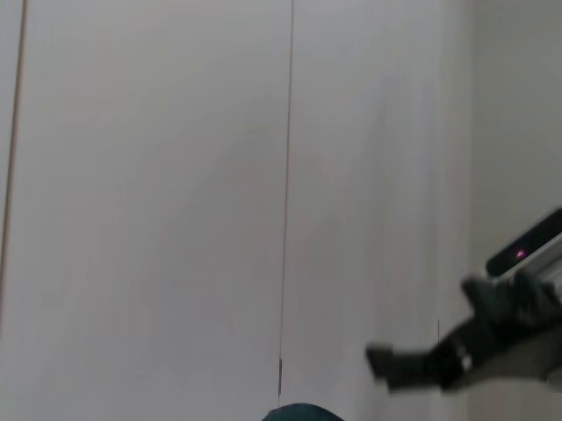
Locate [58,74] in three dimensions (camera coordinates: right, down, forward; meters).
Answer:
(-0.168, -0.108, 0.418)

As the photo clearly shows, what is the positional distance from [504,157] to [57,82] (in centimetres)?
153.1

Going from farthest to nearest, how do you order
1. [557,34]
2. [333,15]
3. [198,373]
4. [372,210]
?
[557,34]
[372,210]
[333,15]
[198,373]

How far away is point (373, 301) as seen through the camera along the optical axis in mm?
966

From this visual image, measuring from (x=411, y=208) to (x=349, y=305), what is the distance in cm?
36.6

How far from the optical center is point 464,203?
1589 mm

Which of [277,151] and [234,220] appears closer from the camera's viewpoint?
[234,220]

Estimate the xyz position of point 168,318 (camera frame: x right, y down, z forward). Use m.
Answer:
(-0.103, 0.102, 0.516)

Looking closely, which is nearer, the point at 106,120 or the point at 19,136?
the point at 19,136

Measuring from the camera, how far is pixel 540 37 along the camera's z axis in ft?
5.390

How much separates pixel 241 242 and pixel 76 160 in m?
0.234

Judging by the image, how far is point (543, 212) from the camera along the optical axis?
161.3cm

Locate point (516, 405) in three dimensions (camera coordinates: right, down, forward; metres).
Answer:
(0.726, 0.580, 1.623)

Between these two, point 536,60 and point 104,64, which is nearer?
point 104,64

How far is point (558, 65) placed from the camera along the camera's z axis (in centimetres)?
161.6

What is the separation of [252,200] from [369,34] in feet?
1.568

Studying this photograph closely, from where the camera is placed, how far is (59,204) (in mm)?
417

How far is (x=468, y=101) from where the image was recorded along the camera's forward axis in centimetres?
164.3

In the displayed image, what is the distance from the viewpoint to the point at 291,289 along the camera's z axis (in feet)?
2.346

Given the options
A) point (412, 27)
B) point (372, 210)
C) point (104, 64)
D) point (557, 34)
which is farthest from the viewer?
point (557, 34)

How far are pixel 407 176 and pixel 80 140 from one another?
823mm

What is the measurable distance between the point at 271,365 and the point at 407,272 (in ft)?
1.774

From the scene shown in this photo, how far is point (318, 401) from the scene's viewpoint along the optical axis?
2.573 feet
